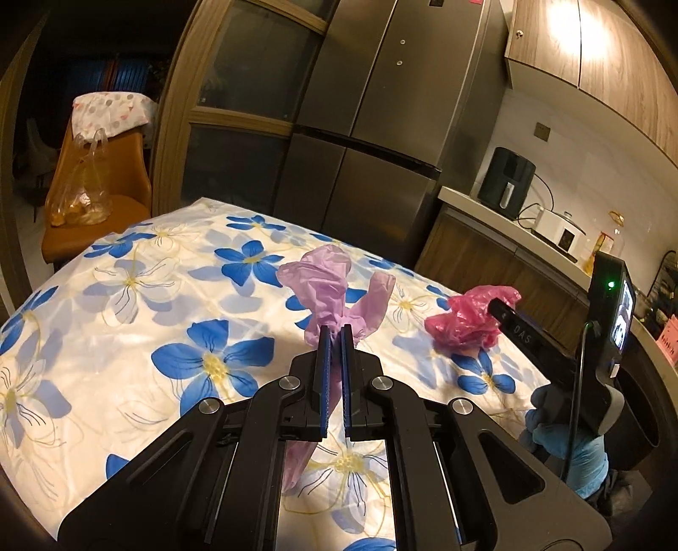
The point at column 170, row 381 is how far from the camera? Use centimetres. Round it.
About 14 centimeters from the camera.
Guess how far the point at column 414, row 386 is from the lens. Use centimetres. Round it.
It's about 21 centimeters away.
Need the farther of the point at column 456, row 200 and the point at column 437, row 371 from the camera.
The point at column 456, row 200 is farther.
